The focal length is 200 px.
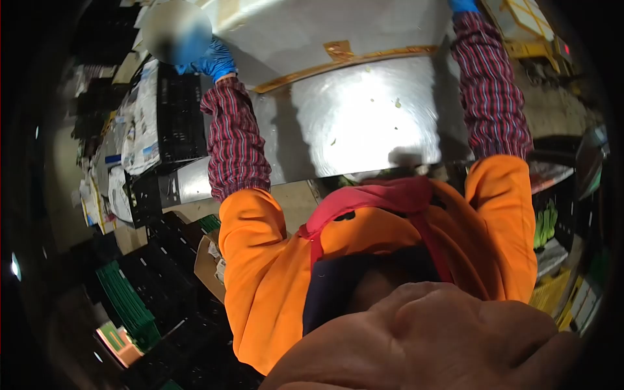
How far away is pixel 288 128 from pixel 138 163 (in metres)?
0.67

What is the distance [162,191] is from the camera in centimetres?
92.9

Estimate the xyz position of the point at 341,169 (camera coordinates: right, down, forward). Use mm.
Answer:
(89, -102, 578)

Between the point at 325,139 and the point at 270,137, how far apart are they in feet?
0.61

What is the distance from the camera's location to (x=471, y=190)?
21.2cm

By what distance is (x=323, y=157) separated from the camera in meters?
0.58

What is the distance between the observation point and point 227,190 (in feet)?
0.96

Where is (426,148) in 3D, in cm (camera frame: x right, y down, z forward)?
(31.9, -15.2, 47.0)

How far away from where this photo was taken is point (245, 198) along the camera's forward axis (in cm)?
27.6

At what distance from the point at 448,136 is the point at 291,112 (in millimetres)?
486

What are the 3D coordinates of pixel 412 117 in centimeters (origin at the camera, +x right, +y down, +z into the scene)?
(27.7, -23.7, 45.8)

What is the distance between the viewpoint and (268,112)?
60.5 cm

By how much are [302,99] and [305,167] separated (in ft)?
0.72

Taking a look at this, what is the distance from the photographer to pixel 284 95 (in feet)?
1.90

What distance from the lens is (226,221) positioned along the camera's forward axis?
259 mm

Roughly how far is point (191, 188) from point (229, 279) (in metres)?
0.81

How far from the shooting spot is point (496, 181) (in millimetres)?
158
